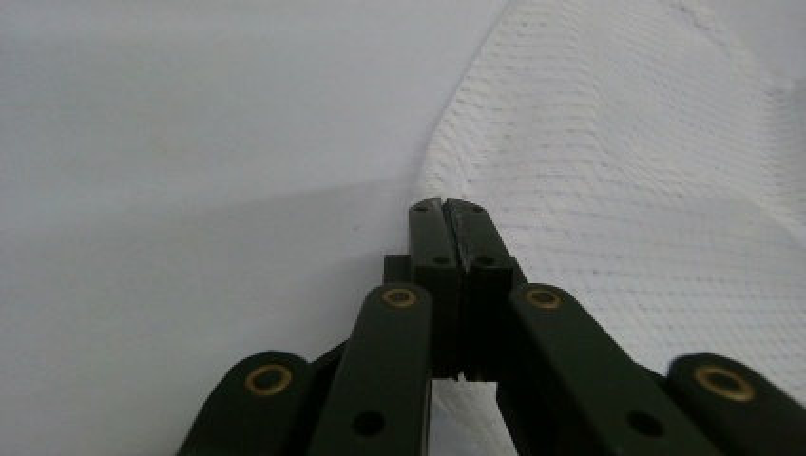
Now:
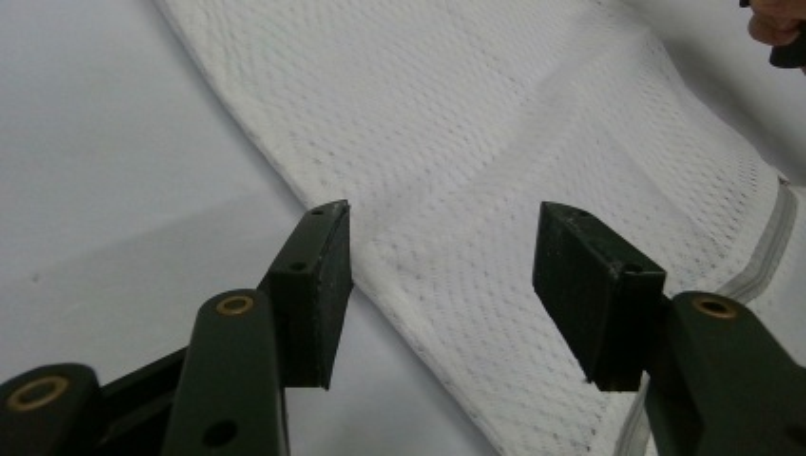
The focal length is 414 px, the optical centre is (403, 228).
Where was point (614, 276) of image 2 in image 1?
on the gripper
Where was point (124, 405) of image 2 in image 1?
on the gripper
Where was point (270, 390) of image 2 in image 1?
on the gripper
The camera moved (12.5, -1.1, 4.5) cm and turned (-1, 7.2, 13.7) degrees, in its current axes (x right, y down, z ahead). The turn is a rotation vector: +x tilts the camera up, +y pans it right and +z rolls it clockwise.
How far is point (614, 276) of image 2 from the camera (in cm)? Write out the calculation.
Same point in image 1: it moves with the camera, so can't triangulate
Depth ≈ 7.1 cm
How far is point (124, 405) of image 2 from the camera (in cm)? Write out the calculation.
Same point in image 1: it moves with the camera, so can't triangulate
Depth ≈ 6.1 cm
